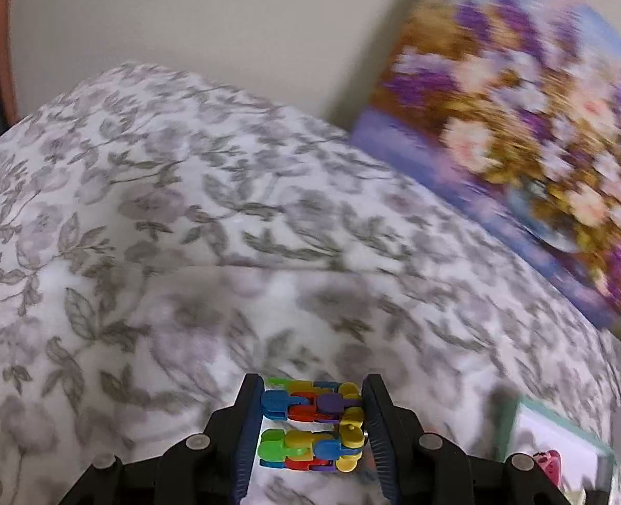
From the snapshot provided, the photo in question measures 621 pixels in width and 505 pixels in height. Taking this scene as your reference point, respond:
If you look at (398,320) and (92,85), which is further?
(92,85)

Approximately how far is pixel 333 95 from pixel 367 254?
0.298m

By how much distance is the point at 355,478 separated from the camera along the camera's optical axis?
0.199 metres

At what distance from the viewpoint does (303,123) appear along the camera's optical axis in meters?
0.456

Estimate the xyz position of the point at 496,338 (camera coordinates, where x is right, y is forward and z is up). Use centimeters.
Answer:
(22.2, 31.9, -9.4)

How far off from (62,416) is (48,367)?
0.043m

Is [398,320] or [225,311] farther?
[398,320]

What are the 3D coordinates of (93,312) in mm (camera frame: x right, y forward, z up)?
(-183, 218, -43)

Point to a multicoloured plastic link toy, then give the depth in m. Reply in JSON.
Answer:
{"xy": [300, 439], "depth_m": 0.097}

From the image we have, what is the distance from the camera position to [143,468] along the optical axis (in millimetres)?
59

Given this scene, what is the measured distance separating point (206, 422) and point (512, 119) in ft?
1.579

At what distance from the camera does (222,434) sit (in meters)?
0.074

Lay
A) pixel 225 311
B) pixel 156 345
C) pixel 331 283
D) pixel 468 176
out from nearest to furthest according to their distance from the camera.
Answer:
pixel 156 345 → pixel 225 311 → pixel 331 283 → pixel 468 176

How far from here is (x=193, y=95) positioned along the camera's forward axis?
442 mm

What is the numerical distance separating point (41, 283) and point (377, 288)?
32.8 cm

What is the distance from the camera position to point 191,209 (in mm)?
308

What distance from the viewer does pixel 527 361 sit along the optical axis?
31.5 cm

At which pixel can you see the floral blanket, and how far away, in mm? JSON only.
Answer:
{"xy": [115, 267], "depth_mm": 243}

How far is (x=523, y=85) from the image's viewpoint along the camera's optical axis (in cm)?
30.0
